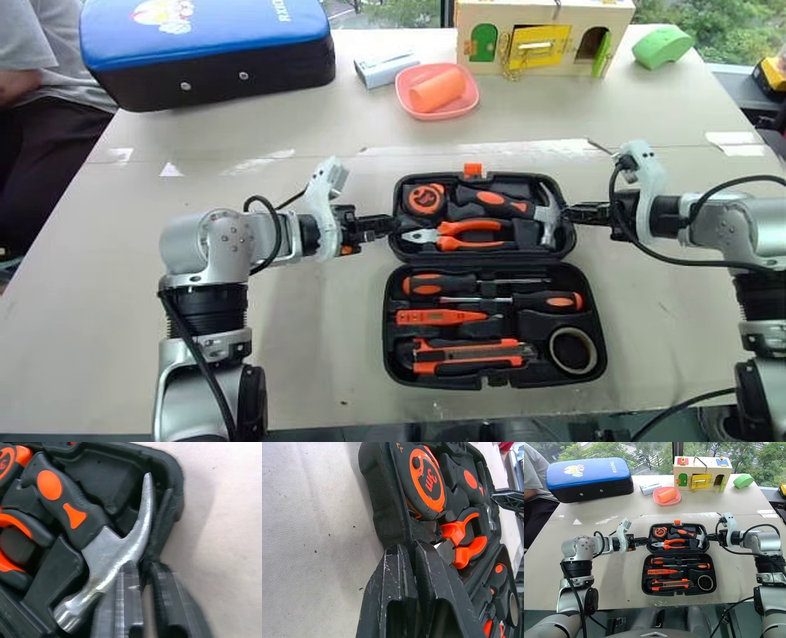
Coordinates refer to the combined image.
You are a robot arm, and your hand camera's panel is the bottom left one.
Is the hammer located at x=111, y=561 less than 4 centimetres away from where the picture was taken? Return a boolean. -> false
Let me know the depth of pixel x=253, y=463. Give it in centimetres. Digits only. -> 10.9
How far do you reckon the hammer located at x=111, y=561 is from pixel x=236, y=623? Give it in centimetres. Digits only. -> 7.1
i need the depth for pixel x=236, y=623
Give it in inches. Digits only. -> 3.7
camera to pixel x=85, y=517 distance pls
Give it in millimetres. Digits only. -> 116
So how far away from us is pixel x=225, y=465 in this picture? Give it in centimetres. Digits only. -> 11.5
